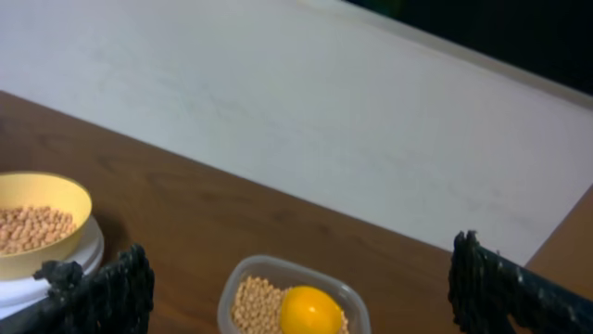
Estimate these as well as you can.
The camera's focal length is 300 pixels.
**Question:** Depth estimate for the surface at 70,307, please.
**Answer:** Maybe 6.5 centimeters.

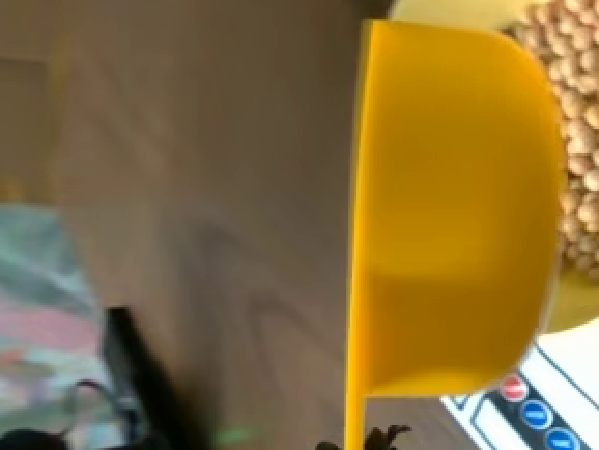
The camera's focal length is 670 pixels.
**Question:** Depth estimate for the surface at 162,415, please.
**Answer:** Maybe 58.7 centimeters.

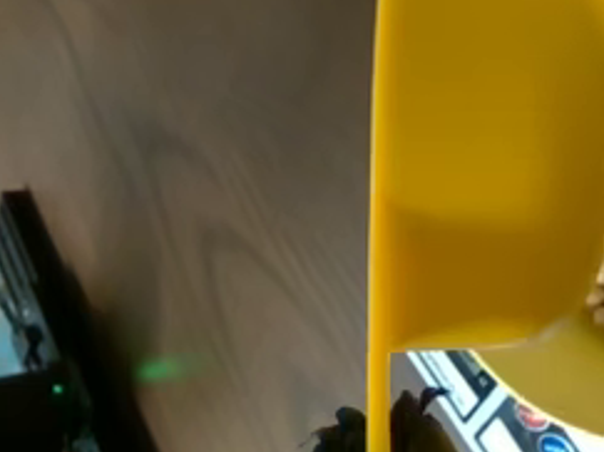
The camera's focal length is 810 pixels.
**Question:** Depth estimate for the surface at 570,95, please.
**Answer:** Maybe 9.9 centimeters.

